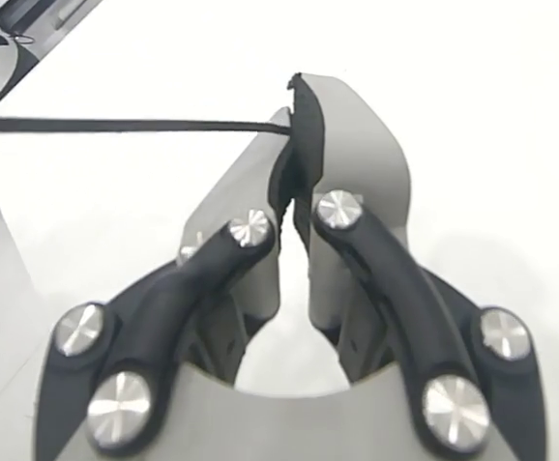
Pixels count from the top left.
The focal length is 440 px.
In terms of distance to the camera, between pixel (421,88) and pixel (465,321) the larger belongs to pixel (421,88).
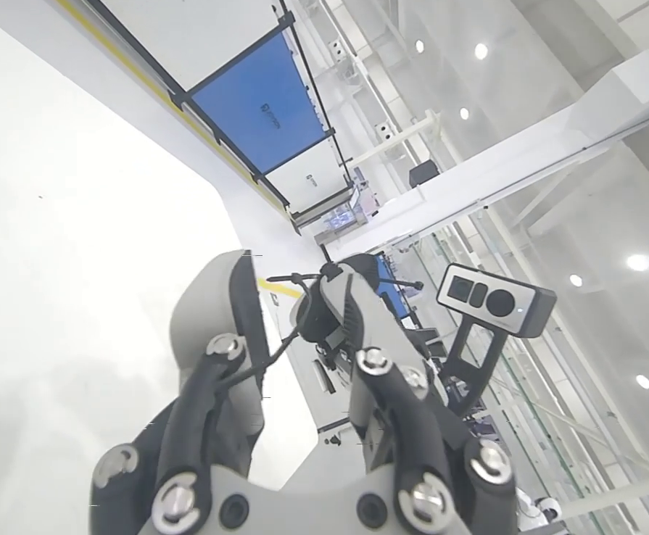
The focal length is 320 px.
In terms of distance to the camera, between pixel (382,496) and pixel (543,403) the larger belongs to pixel (543,403).
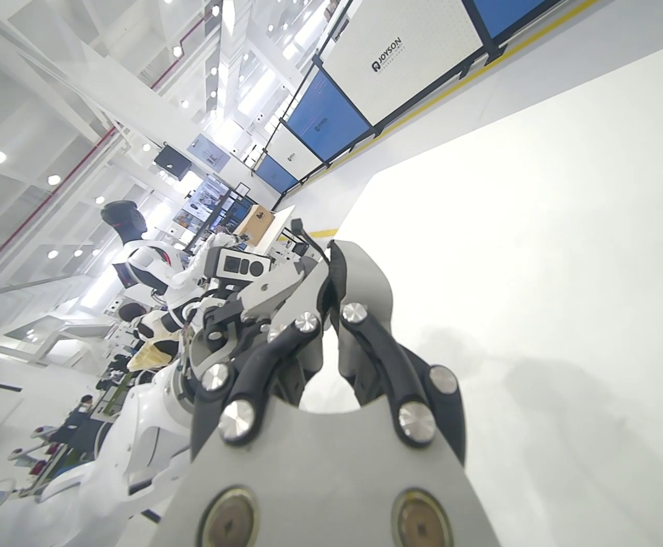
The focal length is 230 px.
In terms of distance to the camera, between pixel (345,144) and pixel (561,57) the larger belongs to pixel (345,144).
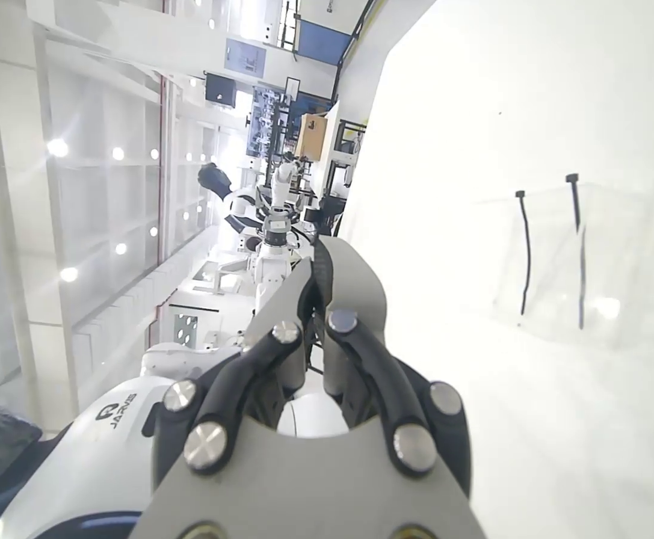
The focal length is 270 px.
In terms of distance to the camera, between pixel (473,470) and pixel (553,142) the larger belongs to pixel (473,470).
